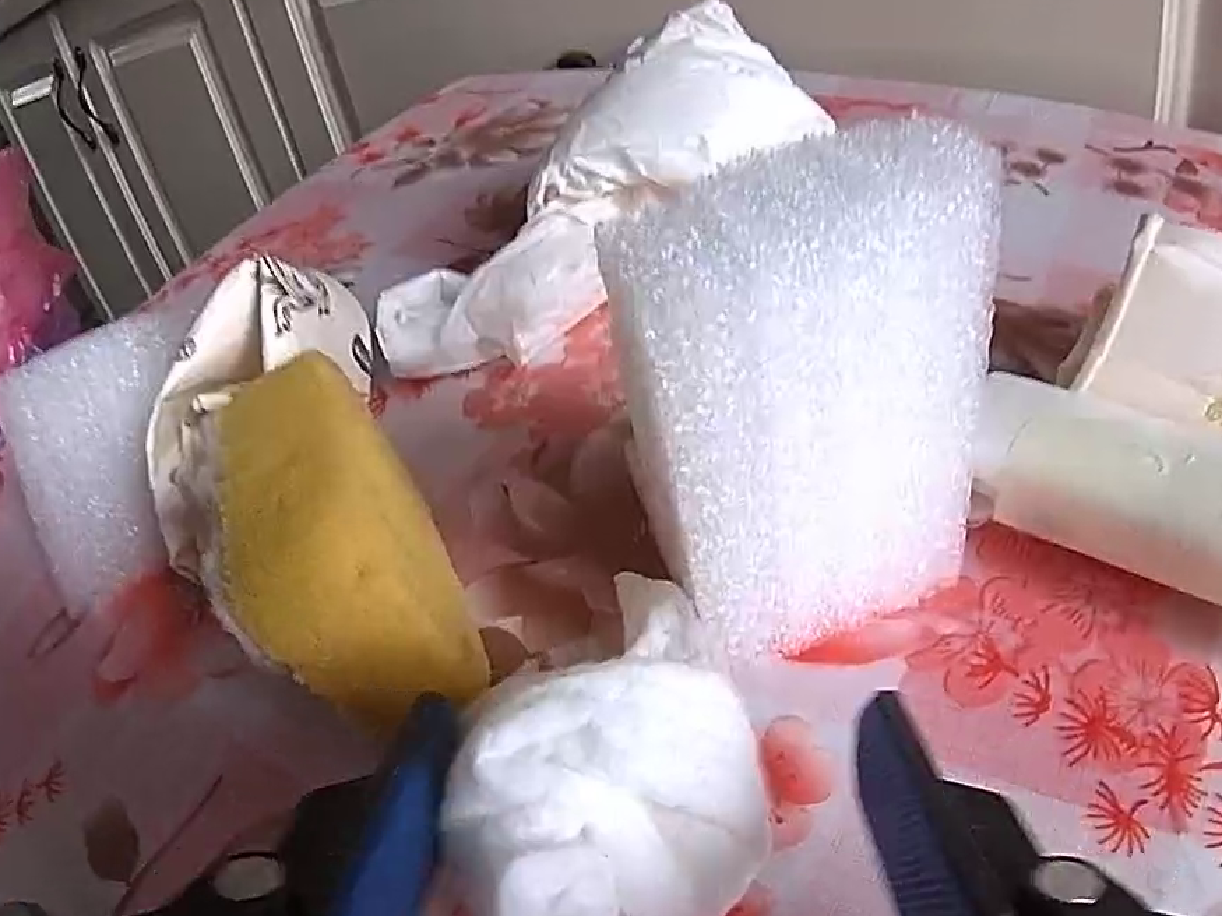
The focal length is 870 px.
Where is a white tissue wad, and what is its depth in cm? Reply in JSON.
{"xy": [601, 804], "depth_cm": 10.1}
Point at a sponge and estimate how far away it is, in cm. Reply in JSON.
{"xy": [803, 313], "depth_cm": 10.8}
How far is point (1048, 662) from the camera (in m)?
0.146
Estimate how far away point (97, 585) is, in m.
0.198
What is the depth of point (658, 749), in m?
0.104
